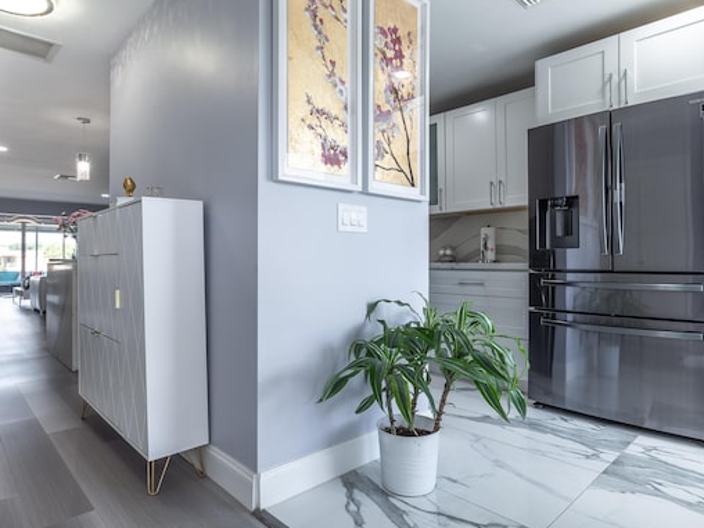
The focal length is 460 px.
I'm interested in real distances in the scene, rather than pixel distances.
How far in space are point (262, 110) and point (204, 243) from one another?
25.0 inches

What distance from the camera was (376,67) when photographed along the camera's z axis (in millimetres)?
2154

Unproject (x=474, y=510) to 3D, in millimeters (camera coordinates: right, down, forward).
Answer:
(452, 912, 1696)

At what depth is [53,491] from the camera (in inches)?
69.9

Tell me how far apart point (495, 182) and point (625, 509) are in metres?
2.45

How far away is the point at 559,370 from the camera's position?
2818 mm

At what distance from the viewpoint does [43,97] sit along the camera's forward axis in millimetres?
3848

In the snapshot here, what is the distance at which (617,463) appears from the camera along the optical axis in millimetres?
2128

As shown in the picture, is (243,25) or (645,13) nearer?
(243,25)

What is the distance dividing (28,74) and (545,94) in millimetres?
3740

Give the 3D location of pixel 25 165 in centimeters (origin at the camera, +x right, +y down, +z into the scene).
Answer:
(-488, -147, 662)

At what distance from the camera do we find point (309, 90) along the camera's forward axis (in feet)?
6.12

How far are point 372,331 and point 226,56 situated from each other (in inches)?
53.6

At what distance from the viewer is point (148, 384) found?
177cm

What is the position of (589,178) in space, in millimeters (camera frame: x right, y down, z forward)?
(1362, -493, 2678)

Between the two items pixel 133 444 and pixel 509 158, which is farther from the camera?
pixel 509 158

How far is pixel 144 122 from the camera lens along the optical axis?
2.60m

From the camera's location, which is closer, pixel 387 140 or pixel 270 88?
pixel 270 88

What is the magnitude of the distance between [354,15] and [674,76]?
1778 millimetres

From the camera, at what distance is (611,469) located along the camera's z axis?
2069 millimetres

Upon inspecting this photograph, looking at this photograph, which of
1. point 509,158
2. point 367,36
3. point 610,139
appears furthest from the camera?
point 509,158

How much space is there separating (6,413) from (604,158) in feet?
12.5

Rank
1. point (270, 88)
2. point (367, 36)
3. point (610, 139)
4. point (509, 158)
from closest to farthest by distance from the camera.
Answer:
1. point (270, 88)
2. point (367, 36)
3. point (610, 139)
4. point (509, 158)
